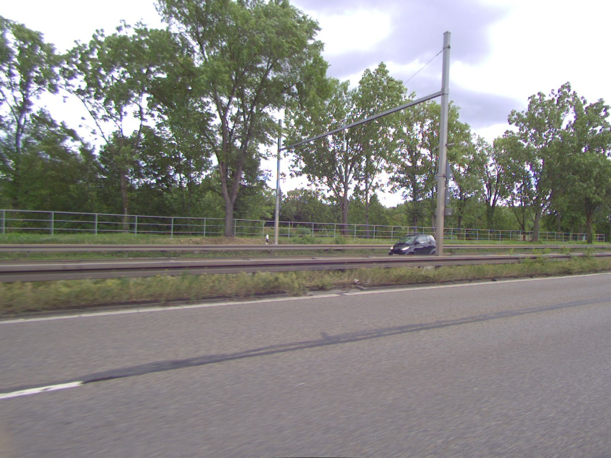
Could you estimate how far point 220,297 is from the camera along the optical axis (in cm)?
817

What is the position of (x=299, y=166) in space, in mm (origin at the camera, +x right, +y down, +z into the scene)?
(-520, -5277, 33072)

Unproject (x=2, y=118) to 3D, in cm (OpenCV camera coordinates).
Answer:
(-1868, -655, 2388)

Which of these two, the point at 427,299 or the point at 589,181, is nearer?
the point at 427,299

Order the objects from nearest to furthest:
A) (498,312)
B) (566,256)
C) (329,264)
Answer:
(498,312) → (329,264) → (566,256)

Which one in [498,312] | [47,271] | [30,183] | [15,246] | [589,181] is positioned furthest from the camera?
[589,181]

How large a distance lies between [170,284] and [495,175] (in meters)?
50.0

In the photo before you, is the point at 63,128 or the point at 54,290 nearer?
the point at 54,290

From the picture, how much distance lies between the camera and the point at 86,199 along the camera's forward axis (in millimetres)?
27257

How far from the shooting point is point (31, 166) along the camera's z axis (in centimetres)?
2409

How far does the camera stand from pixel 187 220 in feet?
94.9

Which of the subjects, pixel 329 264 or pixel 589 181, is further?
pixel 589 181

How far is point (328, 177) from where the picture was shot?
35502mm

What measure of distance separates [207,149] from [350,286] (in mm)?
16812

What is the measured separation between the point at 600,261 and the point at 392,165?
2700 centimetres

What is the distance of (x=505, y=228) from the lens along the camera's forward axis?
180 ft

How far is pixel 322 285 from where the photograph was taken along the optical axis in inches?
401

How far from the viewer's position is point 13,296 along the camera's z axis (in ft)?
22.7

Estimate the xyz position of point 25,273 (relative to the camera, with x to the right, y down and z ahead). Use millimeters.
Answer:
(-5262, 812, 7250)

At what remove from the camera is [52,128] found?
27.9 m

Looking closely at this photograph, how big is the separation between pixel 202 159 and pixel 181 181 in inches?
103

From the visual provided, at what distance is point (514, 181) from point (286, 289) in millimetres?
39352

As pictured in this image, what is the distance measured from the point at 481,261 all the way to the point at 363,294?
6.90 meters
